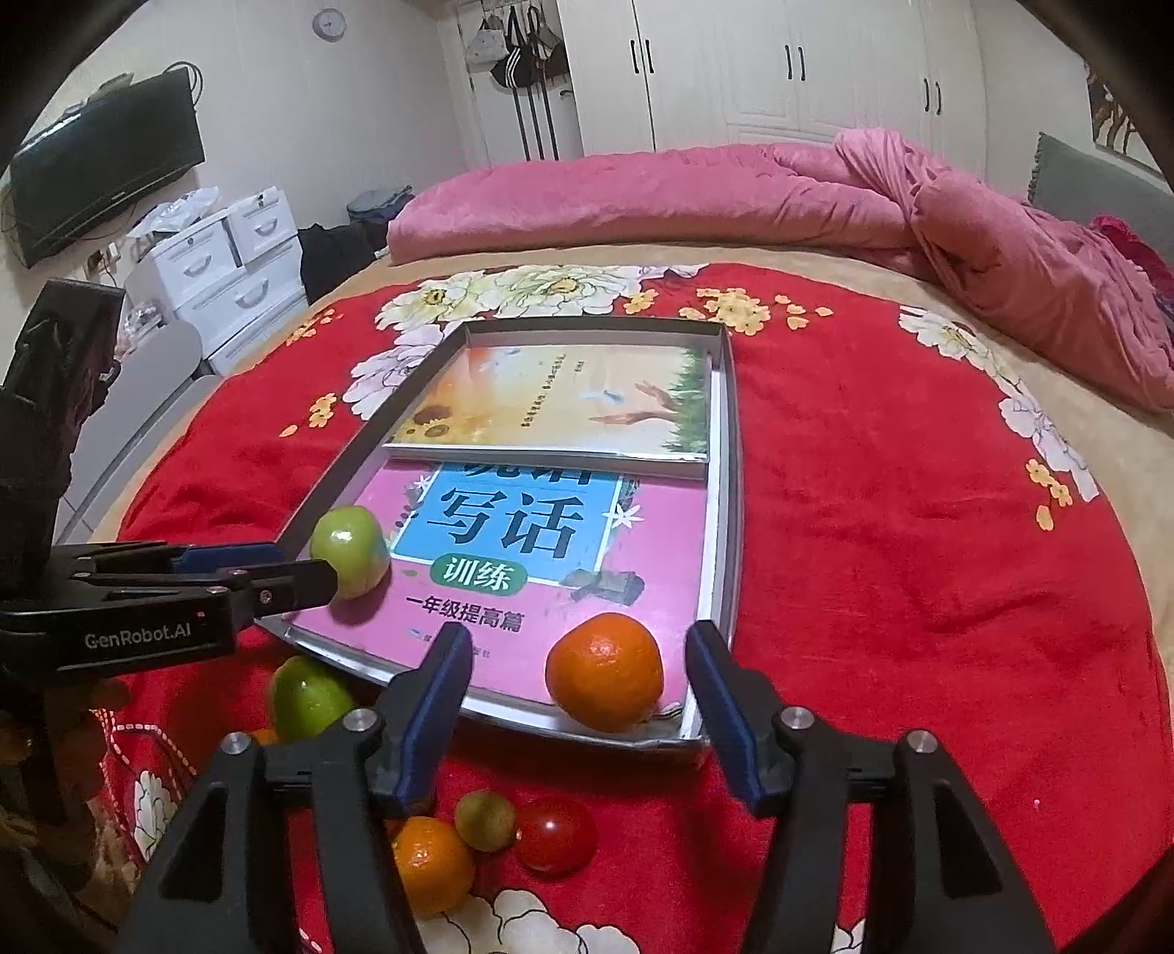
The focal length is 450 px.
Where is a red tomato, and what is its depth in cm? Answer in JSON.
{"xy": [556, 829], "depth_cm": 12.1}
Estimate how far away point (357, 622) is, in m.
0.198
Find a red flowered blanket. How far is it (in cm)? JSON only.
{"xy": [939, 568], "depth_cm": 17.3}
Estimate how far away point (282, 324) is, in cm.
116.7
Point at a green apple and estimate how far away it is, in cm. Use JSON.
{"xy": [348, 538], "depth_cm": 19.1}
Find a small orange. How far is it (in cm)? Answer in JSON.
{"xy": [605, 671], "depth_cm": 13.5}
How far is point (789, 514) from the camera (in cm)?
20.9
